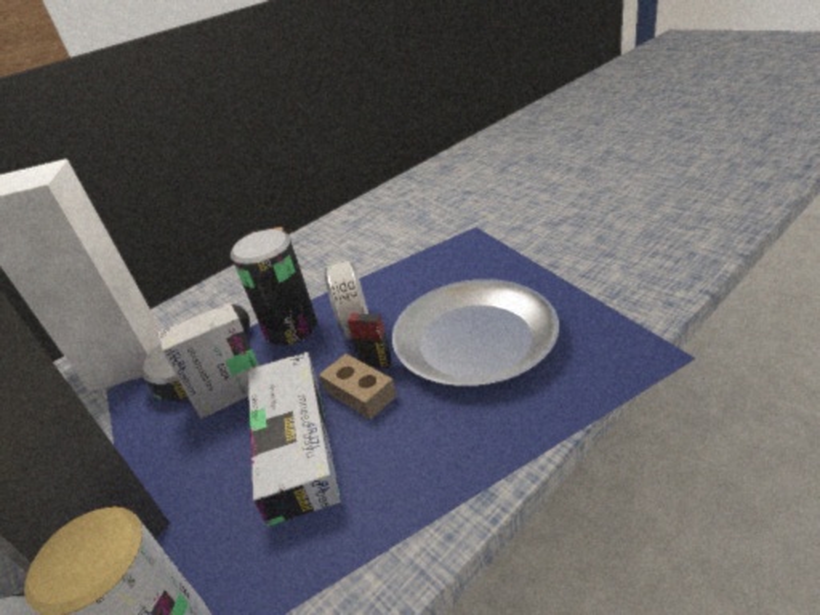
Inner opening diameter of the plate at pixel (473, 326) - 16.9 cm
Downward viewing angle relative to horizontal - 36 degrees
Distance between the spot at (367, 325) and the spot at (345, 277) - 6.6 cm
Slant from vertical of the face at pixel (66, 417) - 0 degrees
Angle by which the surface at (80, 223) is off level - 89 degrees
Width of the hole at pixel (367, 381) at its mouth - 1.9 cm
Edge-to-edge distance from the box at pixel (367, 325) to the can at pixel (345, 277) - 1.3 cm
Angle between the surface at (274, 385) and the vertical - 90 degrees
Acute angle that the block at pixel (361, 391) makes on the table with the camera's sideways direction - 43 degrees
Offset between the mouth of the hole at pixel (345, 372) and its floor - 1.2 cm
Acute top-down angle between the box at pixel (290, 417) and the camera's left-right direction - 75 degrees
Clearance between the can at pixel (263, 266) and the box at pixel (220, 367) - 3.8 cm
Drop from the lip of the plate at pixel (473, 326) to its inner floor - 1.7 cm
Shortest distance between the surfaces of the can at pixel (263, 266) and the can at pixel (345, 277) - 2.5 cm
